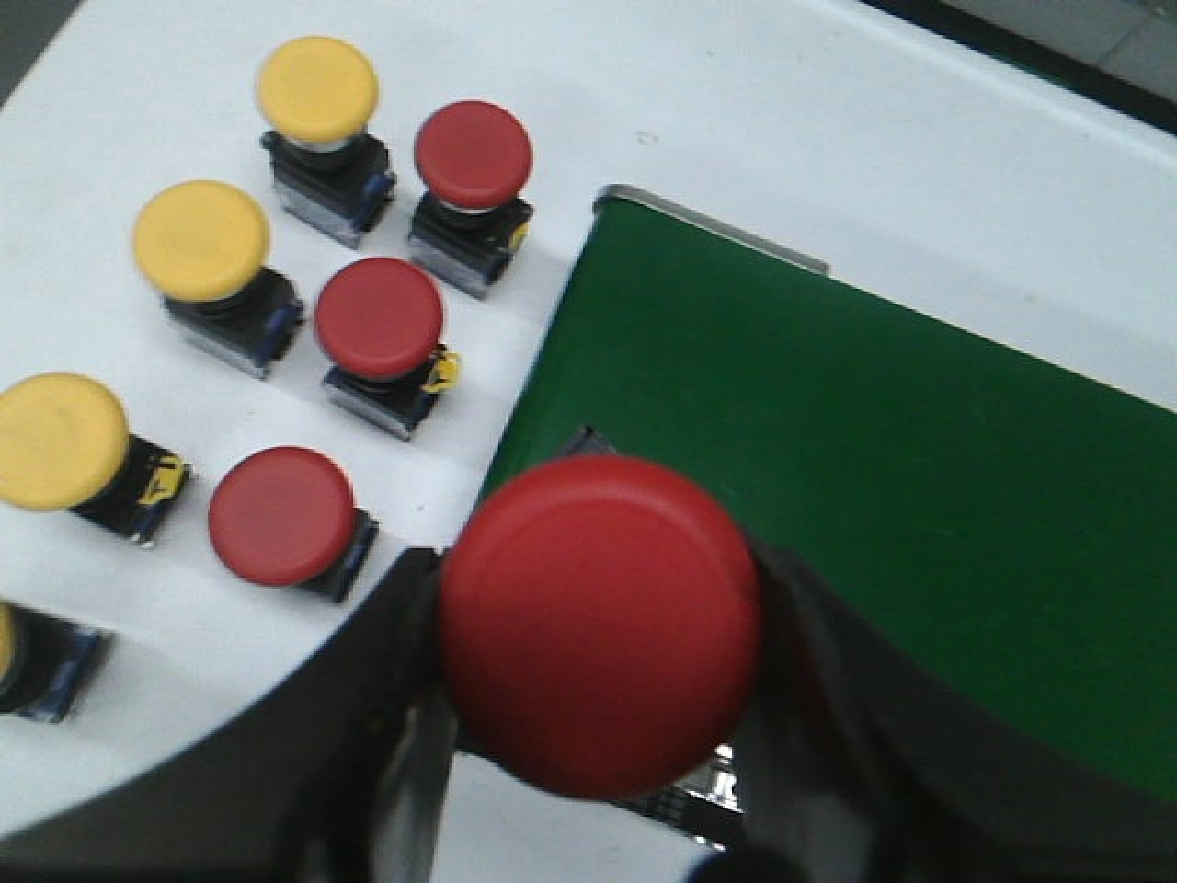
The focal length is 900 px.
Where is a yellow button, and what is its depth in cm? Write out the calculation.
Position in the image: (203, 234)
Edge pixels: (200, 181), (200, 300)
Size in pixels = 300 - 181 = 119 px
True size ≈ 3.7 cm
Depth = focal length × true size / size in pixels = 900 × 3.7 / 119 = 28.0 cm
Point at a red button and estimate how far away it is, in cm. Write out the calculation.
Position in the image: (602, 596)
Edge pixels: (599, 457), (599, 797)
Size in pixels = 797 - 457 = 340 px
True size ≈ 3.9 cm
Depth = focal length × true size / size in pixels = 900 × 3.9 / 340 = 10.3 cm
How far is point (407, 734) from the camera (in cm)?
9.1
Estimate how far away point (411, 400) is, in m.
0.30
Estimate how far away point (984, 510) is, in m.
0.28
